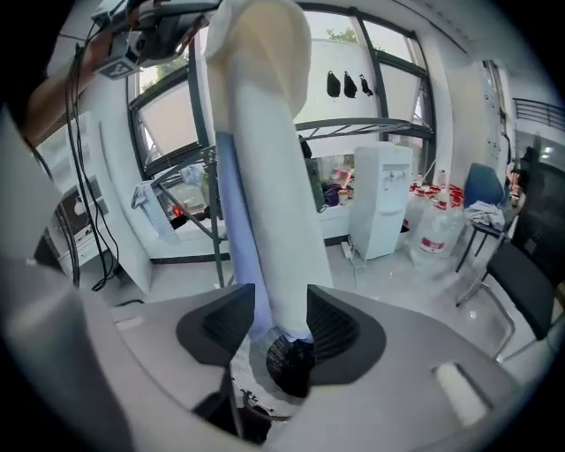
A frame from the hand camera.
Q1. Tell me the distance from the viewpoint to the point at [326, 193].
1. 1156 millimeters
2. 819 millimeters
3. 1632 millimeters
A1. 1. 1156 millimeters

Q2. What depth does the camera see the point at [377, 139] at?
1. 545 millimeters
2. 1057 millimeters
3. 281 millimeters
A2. 2. 1057 millimeters

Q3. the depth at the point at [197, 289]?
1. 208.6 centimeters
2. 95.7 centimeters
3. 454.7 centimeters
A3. 2. 95.7 centimeters

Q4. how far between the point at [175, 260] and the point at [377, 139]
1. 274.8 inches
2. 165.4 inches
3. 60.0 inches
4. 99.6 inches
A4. 4. 99.6 inches

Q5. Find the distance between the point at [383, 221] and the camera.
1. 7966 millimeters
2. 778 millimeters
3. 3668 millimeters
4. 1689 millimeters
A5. 2. 778 millimeters

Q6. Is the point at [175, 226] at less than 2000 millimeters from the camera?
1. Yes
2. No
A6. 1. Yes

